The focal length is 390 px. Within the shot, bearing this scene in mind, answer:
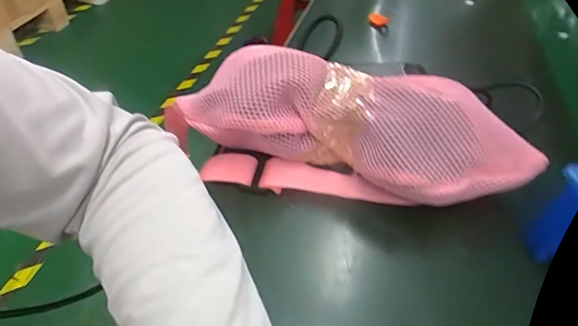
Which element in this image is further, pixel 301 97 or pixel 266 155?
pixel 266 155

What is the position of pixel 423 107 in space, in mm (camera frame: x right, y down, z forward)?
(94, -39, 272)

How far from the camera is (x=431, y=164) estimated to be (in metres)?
0.28

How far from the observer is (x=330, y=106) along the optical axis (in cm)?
30.6

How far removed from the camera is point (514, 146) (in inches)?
10.65

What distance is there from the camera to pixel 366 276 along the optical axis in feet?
2.08

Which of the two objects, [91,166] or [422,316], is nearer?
[91,166]

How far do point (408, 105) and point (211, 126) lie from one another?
0.509 feet

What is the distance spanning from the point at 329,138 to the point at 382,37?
32.5 centimetres

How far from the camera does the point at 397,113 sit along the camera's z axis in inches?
11.09

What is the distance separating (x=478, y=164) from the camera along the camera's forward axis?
0.900 ft

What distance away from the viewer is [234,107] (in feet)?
0.97

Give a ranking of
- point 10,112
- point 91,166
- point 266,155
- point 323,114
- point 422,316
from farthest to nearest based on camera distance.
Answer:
point 422,316 → point 266,155 → point 323,114 → point 91,166 → point 10,112

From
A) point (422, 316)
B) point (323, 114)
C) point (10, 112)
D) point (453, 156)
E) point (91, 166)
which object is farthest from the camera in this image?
point (422, 316)

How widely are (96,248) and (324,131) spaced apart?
0.18m

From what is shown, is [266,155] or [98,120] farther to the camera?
[266,155]

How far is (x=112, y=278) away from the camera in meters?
0.22

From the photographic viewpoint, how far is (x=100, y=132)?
244 mm

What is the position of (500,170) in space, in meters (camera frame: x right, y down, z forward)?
(0.150, 0.006, 0.276)

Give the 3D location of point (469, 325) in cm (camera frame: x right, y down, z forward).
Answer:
(26.7, 24.0, 57.7)

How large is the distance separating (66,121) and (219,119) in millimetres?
109

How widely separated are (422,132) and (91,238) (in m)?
0.23

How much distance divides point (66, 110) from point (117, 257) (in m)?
0.09
